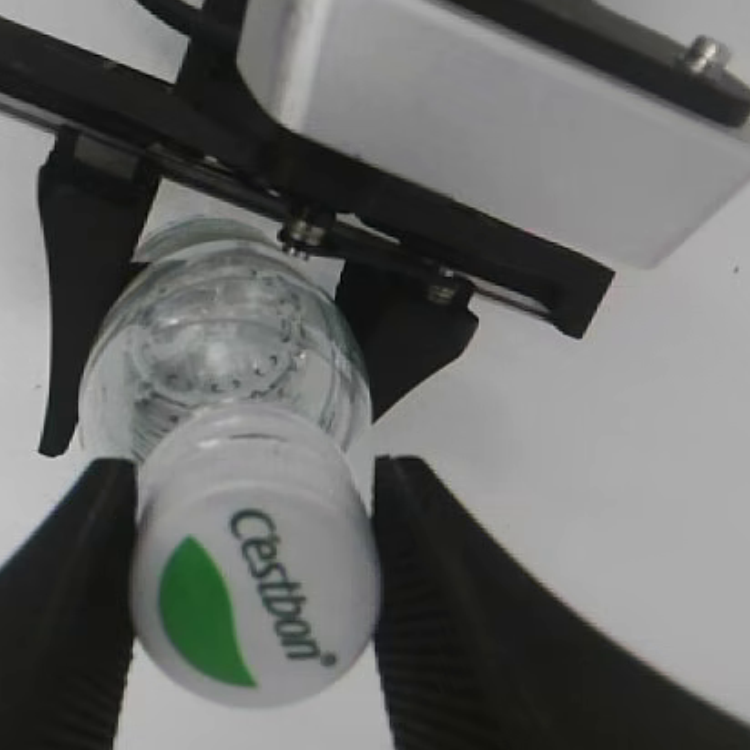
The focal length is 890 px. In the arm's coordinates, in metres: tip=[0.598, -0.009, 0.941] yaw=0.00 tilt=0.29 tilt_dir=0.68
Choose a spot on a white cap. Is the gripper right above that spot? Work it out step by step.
White cap: pixel (253, 581)
Spot straight below the gripper: (258, 527)
Offset right in the picture: about -0.004 m
Offset up in the picture: about 0.000 m
Picture right, in the arm's axes = (cos(yaw), sin(yaw)) = (cos(0.00), sin(0.00)) = (1.000, 0.000)
Picture up, in the arm's axes = (-sin(yaw), cos(yaw)) = (0.000, 1.000)
Move = offset right * picture right + offset up * picture up = -0.004 * (1.000, 0.000) + 0.000 * (0.000, 1.000) = (-0.004, 0.000) m
Target = tip + move = (0.598, -0.009) + (-0.004, 0.000) = (0.594, -0.009) m
Distance to move = sqrt((-0.004)^2 + 0.000^2) = 0.004 m
Lined up (within 0.02 m)? 0.004 < 0.02, so yes
